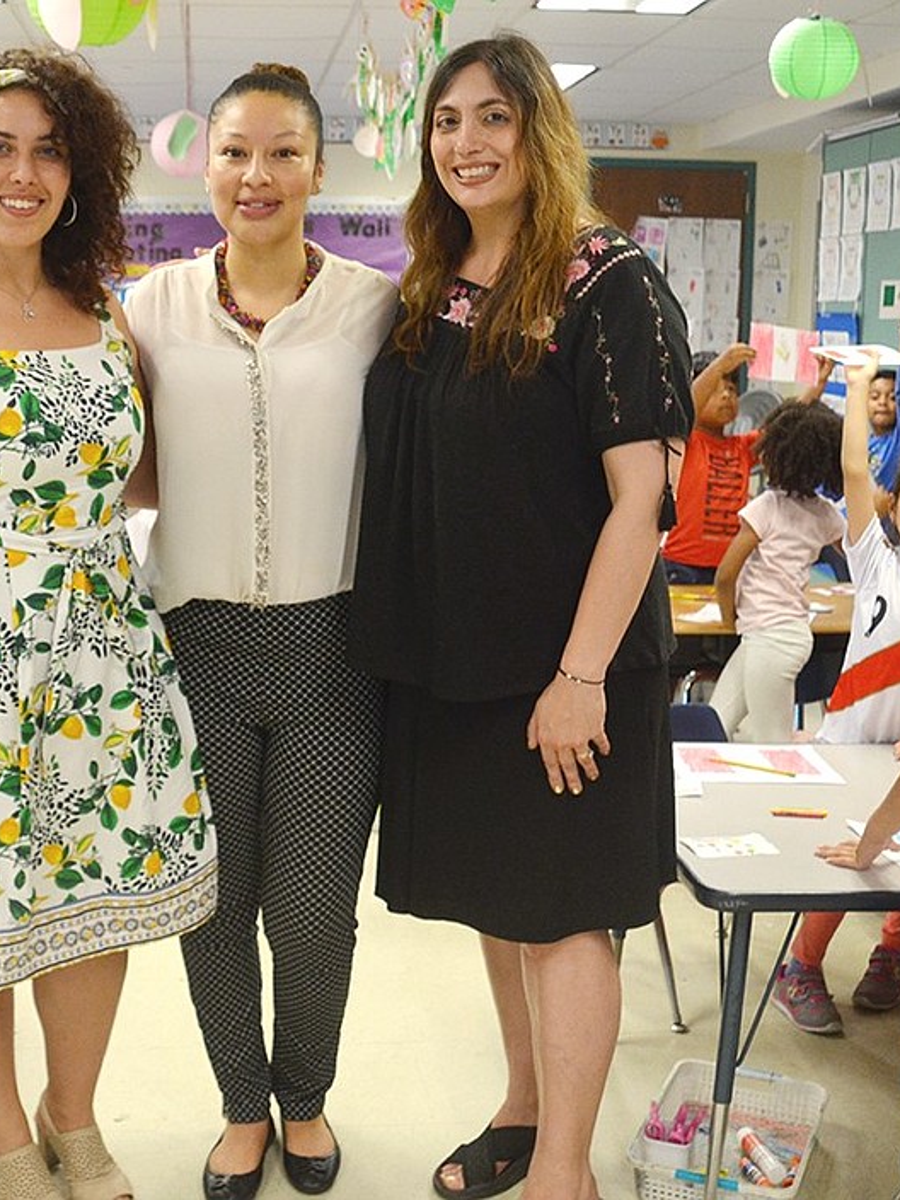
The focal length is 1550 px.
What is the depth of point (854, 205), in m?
8.219
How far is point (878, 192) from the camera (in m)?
7.883
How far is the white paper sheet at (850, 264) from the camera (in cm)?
828.1
